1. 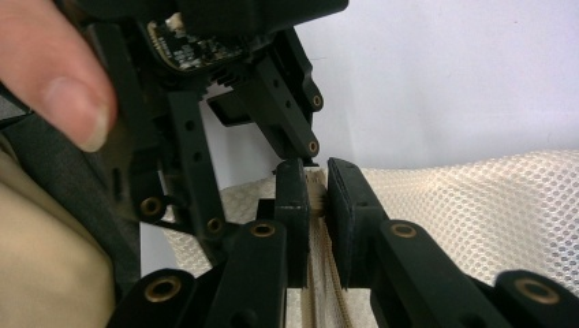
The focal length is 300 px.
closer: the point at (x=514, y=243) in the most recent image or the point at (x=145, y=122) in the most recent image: the point at (x=145, y=122) in the most recent image
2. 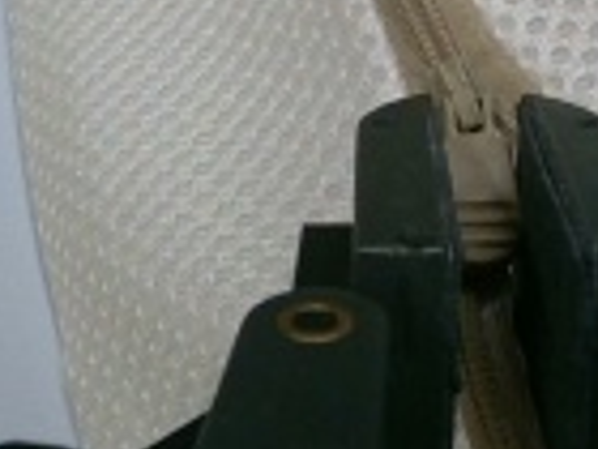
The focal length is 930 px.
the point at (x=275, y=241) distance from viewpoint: 5.0 inches
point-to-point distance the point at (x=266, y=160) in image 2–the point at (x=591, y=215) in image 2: 2.6 inches
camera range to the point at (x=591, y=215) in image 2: 3.0 inches
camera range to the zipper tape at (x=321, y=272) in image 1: 3.8 inches
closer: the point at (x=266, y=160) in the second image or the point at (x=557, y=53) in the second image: the point at (x=557, y=53) in the second image
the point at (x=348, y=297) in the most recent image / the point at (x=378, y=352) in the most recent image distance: 0.3 inches
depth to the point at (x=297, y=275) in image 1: 3.1 inches
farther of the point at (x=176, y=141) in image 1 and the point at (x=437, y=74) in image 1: the point at (x=437, y=74) in image 1
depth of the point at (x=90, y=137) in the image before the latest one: 3.2 inches
